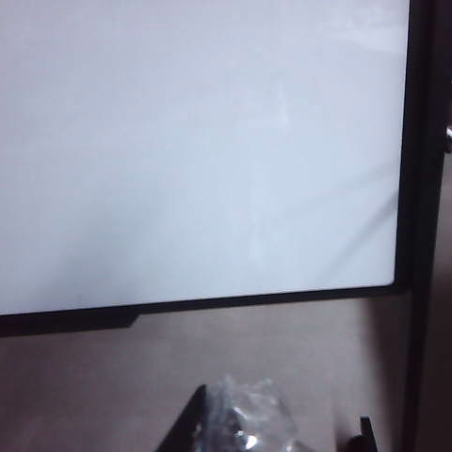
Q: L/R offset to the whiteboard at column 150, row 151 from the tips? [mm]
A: My estimate is 102 millimetres left.
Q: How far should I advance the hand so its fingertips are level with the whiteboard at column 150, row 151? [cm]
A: 34.4 centimetres along the approach axis.
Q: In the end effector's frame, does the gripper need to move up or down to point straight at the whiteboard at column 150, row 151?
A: You'd move down.
